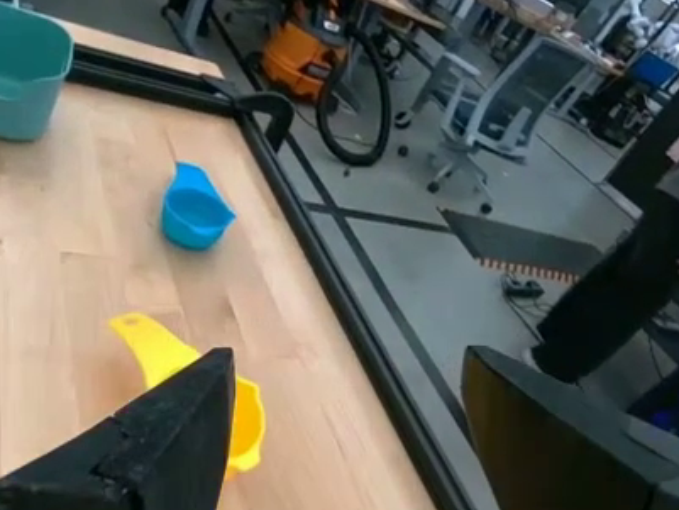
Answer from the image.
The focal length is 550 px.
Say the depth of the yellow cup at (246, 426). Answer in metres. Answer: about 0.338 m
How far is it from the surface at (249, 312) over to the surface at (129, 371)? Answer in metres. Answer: about 0.130 m
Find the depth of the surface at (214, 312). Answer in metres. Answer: about 0.456 m
